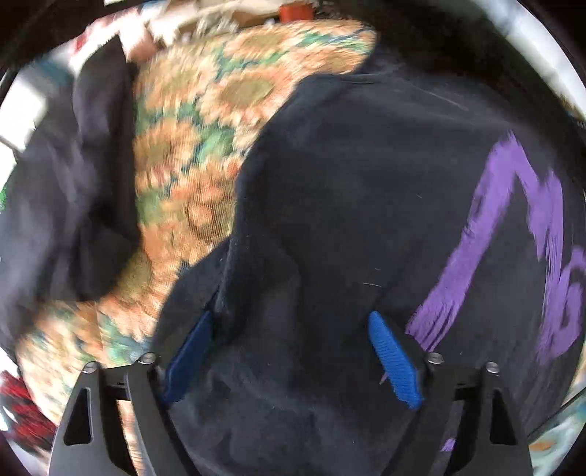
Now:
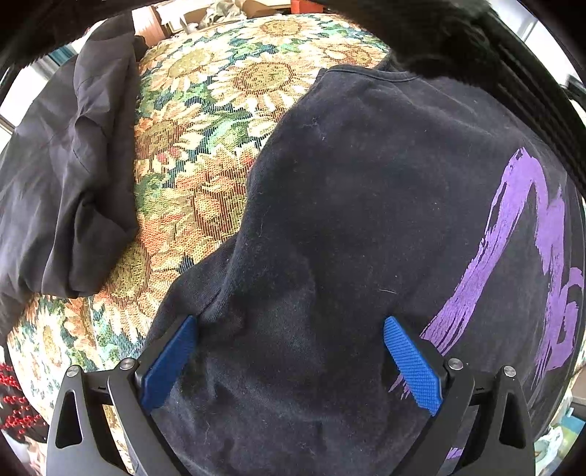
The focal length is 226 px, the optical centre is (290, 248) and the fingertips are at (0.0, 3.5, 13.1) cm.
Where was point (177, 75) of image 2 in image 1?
[169, 95]
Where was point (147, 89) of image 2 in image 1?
[142, 109]
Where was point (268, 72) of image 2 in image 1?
[250, 87]
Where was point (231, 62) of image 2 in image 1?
[217, 79]
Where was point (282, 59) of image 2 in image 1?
[263, 73]
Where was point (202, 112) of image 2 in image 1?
[192, 128]
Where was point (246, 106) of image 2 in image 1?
[231, 120]
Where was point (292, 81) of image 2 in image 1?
[273, 94]
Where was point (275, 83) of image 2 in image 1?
[257, 97]
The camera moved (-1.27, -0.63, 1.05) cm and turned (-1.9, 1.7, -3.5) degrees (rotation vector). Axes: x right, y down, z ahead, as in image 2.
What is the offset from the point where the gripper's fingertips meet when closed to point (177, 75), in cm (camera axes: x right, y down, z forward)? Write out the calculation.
In image 1: (169, 95)
Lens distortion: significant, but it mostly cancels in the depth
Without the rotation = (169, 95) rotated by (1.9, -1.7, 3.5) degrees = (167, 74)
Parallax in x = 167 - 177 = -10 px
Pixels from centre = 167 - 290 = -123 px
Depth = (focal length × move right - pixels from centre × move ahead) / parallax = (226 × (-1.27) - (-123) × 1.05) / (-10) = (-287.02 - (-129.15)) / (-10) = -157.87 / (-10) = 15.8 cm
Right of the camera ≈ -11.6 cm
Down from the camera ≈ -17.7 cm
Offset = (right, down, depth) - fingertips = (-11.6, -17.7, 15.8) - (0.0, 3.5, 13.1) = (-11.6, -21.2, 2.7) cm
Would closing now pinch that exact spot? no
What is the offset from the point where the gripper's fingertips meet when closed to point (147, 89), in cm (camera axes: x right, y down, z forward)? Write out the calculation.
In image 1: (142, 109)
Lens distortion: too large to triangulate
Estimated depth ≈ 14.8 cm
Right of the camera ≈ -14.4 cm
Down from the camera ≈ -16.0 cm
Offset = (right, down, depth) - fingertips = (-14.4, -16.0, 14.8) - (0.0, 3.5, 13.1) = (-14.4, -19.5, 1.7) cm
Would closing now pinch that exact spot? no
